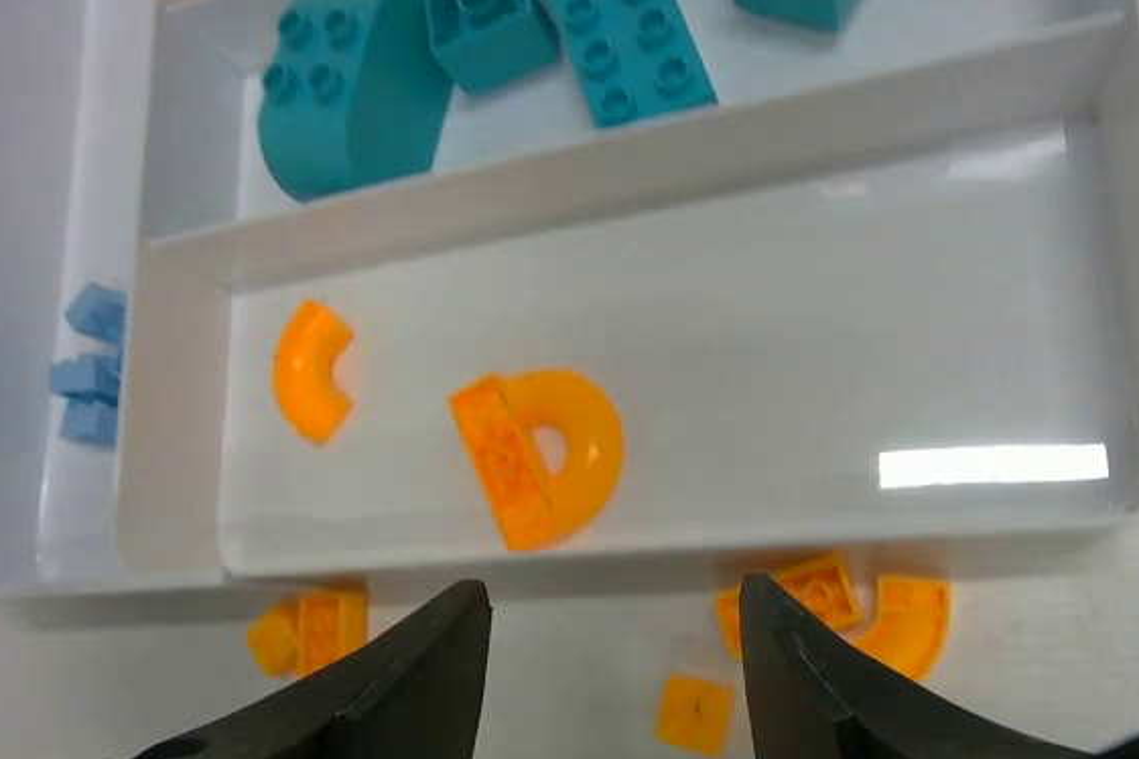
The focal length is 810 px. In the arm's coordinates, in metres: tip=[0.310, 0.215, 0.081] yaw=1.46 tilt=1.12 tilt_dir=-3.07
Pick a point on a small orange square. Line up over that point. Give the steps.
Small orange square: pixel (695, 713)
Where the gripper would land: (702, 613)
Offset right in the picture: about 0.000 m
Offset up in the picture: about -0.024 m
Picture right, in the arm's axes = (cos(yaw), sin(yaw)) = (cos(1.46), sin(1.46)) = (0.111, 0.994)
Picture up, in the arm's axes = (-sin(yaw), cos(yaw)) = (-0.994, 0.111)
Move = offset right * picture right + offset up * picture up = 0.000 * (0.111, 0.994) + (-0.024) * (-0.994, 0.111) = (0.024, -0.003) m
Target = tip + move = (0.310, 0.215) + (0.024, -0.003) = (0.334, 0.212) m
Length of the move = sqrt(0.024^2 + (-0.003)^2) = 0.024 m
Lined up to begin with (within 0.02 m)? 0.024 >= 0.02, so no
